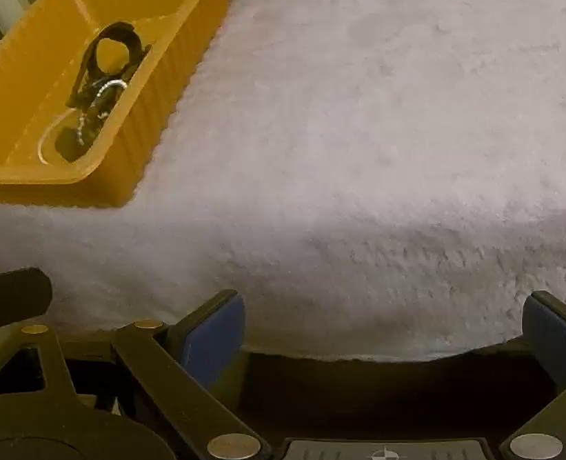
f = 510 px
Q1. Tell me the distance from the viewpoint to pixel 12,145. Give it in millimetres.
A1. About 396 millimetres.

Q2. Tell me the distance from the viewpoint to pixel 409,58. Give it in millimetres.
A2. About 315 millimetres.

Q3. Tell me the distance from the viewpoint to pixel 322,372. Give it in millimetres.
A3. About 873 millimetres.

